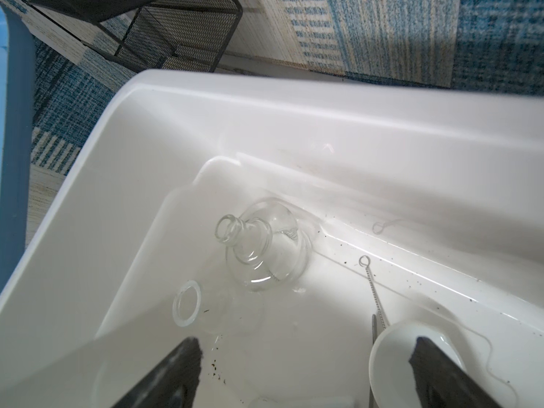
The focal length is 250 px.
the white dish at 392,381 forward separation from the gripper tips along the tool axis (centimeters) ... 4
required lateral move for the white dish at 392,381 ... right
